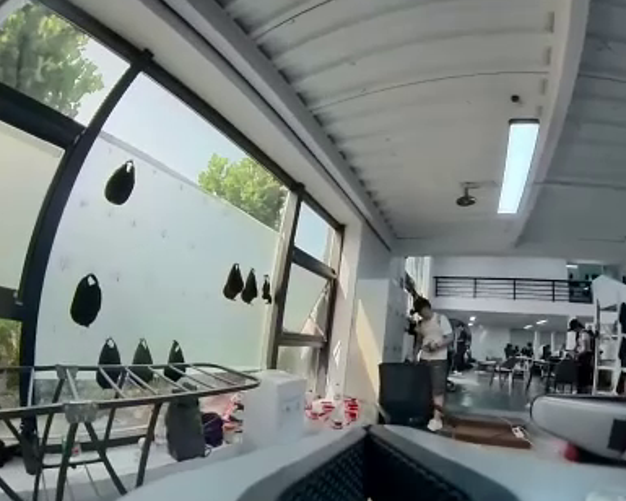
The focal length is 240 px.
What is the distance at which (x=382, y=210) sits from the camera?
3258mm

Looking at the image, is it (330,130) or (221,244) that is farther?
(330,130)

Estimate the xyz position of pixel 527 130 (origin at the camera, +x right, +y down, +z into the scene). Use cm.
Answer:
(126.4, -83.3, 116.0)

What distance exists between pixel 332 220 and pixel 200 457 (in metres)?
2.695

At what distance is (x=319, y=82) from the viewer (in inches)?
68.64

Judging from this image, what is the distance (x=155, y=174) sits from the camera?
4.735 feet

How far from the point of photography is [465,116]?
1620 millimetres

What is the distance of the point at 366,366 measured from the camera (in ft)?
7.718

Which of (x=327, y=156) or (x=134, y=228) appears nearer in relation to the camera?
(x=134, y=228)

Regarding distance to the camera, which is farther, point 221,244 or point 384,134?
point 384,134

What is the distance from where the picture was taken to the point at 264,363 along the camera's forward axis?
6.450 ft

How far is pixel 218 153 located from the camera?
1.843m

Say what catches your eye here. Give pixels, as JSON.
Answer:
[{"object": "rack", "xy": [59, 384]}]

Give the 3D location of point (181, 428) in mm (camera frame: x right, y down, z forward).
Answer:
(-759, 903, 1055)

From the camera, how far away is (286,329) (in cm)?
231.0

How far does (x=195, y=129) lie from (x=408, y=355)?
137.35 inches

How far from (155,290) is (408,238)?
139.30 inches

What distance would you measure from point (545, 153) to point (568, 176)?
0.655 m
